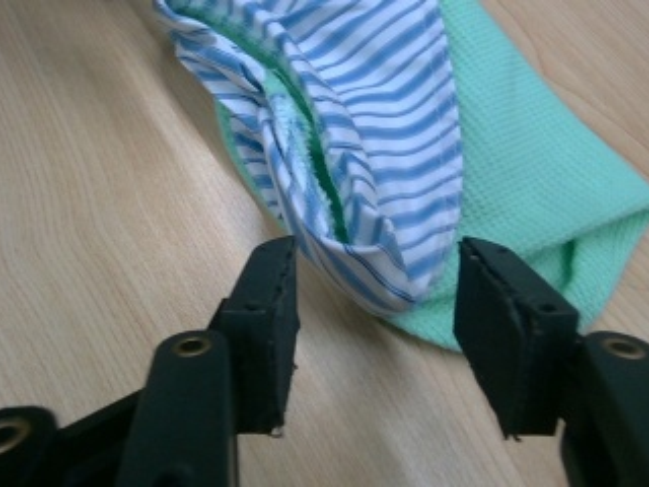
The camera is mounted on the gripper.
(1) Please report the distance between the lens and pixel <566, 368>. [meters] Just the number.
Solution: 0.070
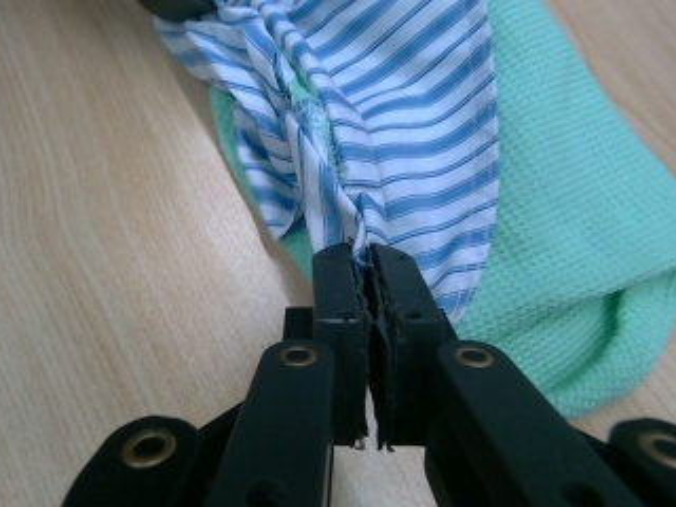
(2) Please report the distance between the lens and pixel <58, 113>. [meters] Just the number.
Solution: 0.132
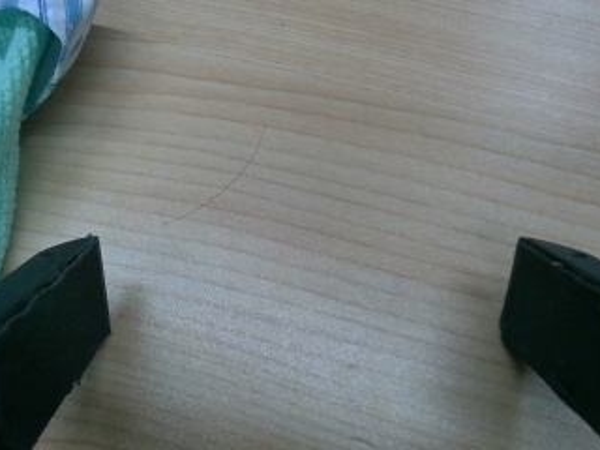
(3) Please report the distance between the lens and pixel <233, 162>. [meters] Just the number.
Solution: 0.115
